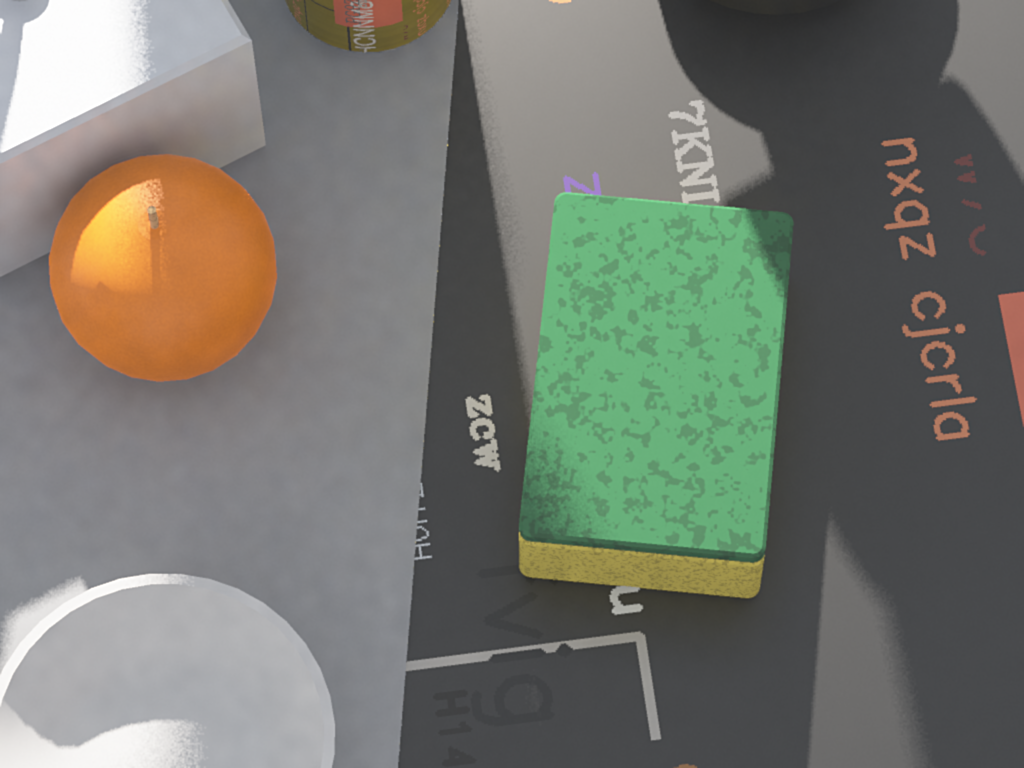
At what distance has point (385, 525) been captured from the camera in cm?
121.4

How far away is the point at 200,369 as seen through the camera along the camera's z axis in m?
1.204

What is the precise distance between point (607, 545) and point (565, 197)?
4.16 inches

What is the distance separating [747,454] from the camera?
1.184m

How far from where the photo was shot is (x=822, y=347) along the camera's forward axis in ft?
4.053

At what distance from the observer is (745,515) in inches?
46.34

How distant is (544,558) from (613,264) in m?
0.086

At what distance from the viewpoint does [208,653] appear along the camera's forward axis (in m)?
1.191

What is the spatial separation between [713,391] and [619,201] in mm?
64

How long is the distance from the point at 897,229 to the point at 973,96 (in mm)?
50

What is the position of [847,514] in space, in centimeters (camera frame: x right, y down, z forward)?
(9.6, 3.7, 121.6)

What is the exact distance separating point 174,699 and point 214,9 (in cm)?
19.4

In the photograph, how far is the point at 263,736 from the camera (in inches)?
46.66

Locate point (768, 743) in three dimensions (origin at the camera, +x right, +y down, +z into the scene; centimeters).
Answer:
(7.2, 10.1, 119.0)

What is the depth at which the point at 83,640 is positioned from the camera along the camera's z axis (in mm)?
1186

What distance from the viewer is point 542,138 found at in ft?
4.137

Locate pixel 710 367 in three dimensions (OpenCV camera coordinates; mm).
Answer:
(56, -5, 1194)

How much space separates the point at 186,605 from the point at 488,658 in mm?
87
